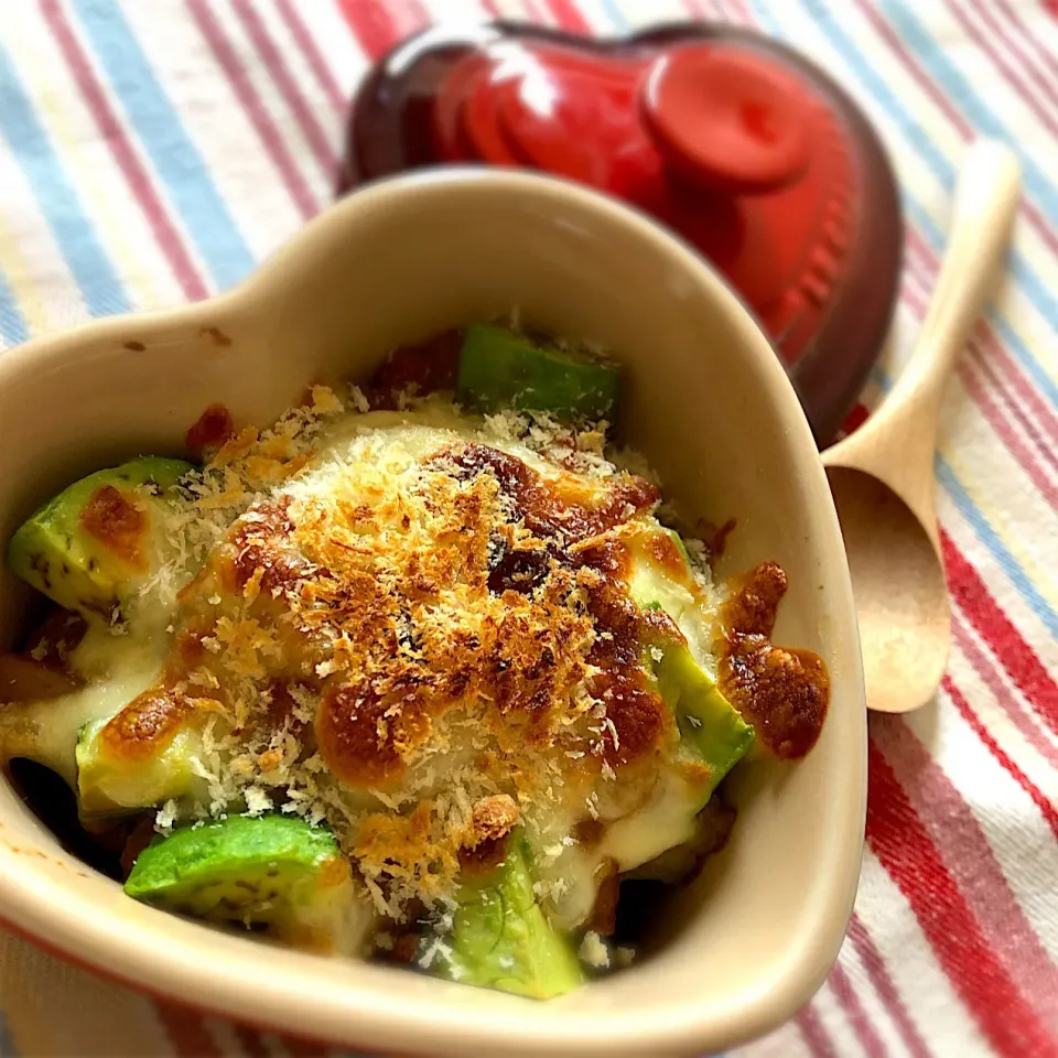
viewer distance to the wooden spoon: 11.0 inches
